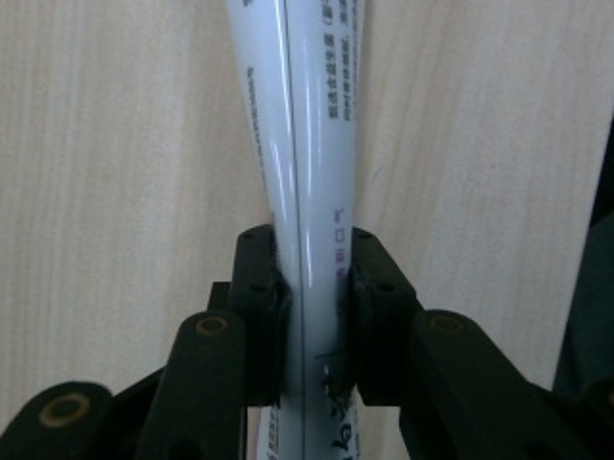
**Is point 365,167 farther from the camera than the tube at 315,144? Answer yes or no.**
yes

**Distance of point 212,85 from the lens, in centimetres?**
10.5 centimetres

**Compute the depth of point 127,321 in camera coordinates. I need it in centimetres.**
11.1 centimetres

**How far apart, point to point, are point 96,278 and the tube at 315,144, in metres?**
0.074 metres

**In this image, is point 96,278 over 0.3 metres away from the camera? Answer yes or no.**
no

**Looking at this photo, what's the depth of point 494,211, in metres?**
0.115 metres

